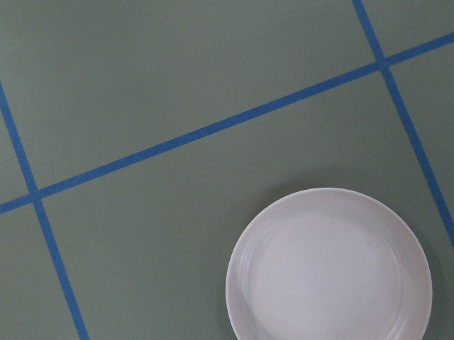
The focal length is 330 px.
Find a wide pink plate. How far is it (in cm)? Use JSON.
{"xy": [330, 265], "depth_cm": 34.1}
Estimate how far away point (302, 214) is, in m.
0.34
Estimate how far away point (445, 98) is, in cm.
34.9
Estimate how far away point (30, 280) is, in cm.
35.6
